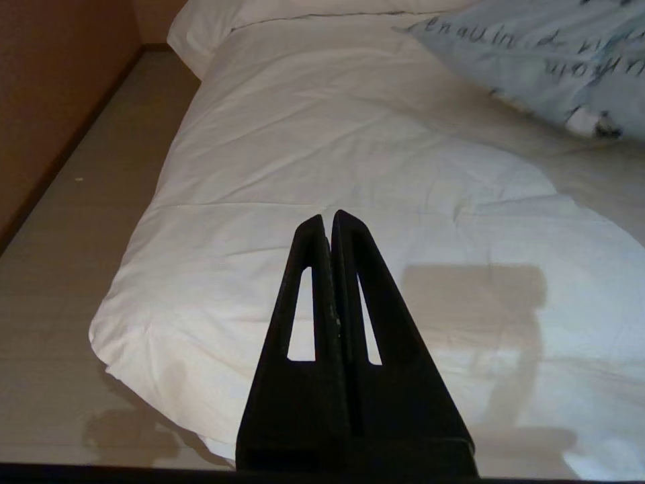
For point (465, 236) and point (93, 161), which is farther from the camera? Point (93, 161)
How far is point (93, 161) to point (173, 461)? Approx. 46.2 in
Depth estimate for point (173, 461), please. Approx. 35.9 in
What's the distance from my viewpoint to point (21, 228)? Approx. 53.6 in
Please tell me whether point (293, 152) or point (145, 23) is farther from the camera. Point (145, 23)
How far does point (254, 280) lie from the point of view of this shot? Approx. 17.9 in
